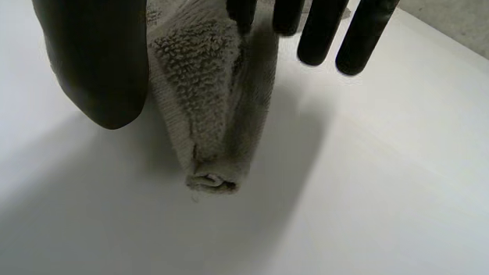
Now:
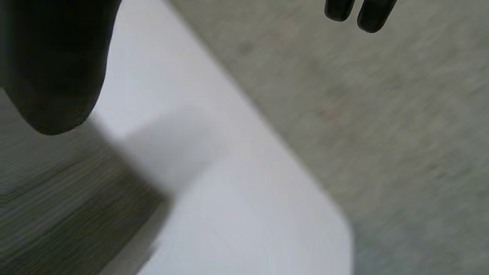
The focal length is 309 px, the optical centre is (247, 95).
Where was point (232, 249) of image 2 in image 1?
[443, 75]
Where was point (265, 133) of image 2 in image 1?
[402, 13]
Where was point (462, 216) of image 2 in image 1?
out of view
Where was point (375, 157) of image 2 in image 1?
out of view
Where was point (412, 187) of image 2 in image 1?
out of view
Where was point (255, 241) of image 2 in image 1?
[456, 74]
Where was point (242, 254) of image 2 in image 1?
[453, 79]
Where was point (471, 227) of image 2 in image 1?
out of view
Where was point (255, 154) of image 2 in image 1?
[408, 23]
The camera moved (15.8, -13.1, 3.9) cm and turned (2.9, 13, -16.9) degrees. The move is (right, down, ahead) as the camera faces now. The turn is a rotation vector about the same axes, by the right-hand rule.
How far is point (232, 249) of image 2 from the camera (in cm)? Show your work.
Match in image 1: (443, 75)
Lens distortion: small
With the camera's turn undone = (443, 75) rotated by (-2.9, -13, 16.9) degrees = (352, 134)
Parallax in x = 352 - 232 = 120 px
Pixels from centre = 352 - 247 = 105 px
Depth = (focal length * move right - pixels from centre * move ahead) / parallax = (309 * 15.8 - 105 * 3.9) / 120 = (4882.2 - 409.5) / 120 = 4472.7 / 120 = 37.3 cm
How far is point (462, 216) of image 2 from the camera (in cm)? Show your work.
Match in image 1: out of view, so can't triangulate
Depth: about 58.4 cm
